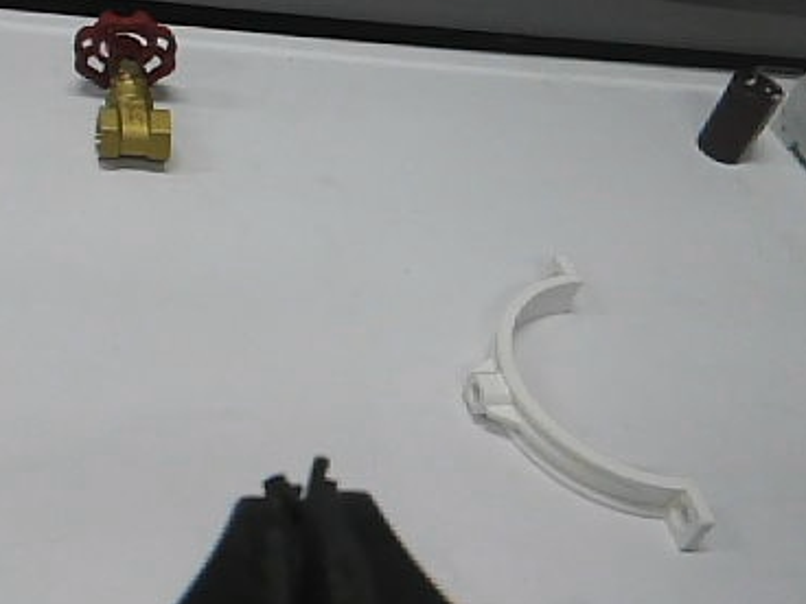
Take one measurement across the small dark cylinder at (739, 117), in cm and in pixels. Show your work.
Physical size ≈ 2.9 cm
Edge pixels: (716, 103), (761, 130)
Size in pixels = √((761 − 716)² + (130 − 103)²) = 52 px
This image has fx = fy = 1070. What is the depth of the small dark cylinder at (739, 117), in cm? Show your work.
Depth = focal length × physical size / size in pixels = 1070 × 2.9 / 52 = 59.7 cm
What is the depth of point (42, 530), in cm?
37.4
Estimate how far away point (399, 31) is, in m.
0.66
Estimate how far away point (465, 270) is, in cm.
52.1
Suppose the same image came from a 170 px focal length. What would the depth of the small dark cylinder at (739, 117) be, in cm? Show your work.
Depth = focal length × physical size / size in pixels = 170 × 2.9 / 52 = 9.5 cm
